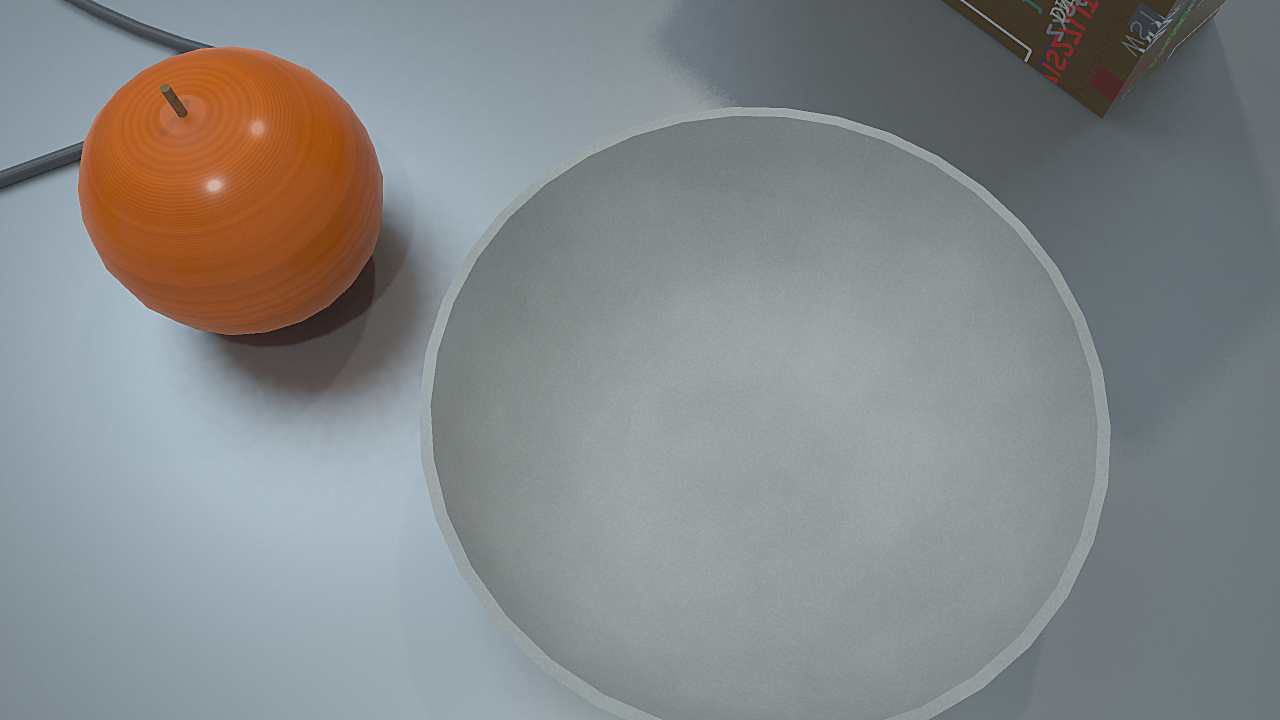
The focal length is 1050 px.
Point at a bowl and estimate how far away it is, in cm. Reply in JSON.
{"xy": [764, 423], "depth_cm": 30.1}
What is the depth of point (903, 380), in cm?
30.2
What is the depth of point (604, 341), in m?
0.308
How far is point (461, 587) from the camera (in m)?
0.289
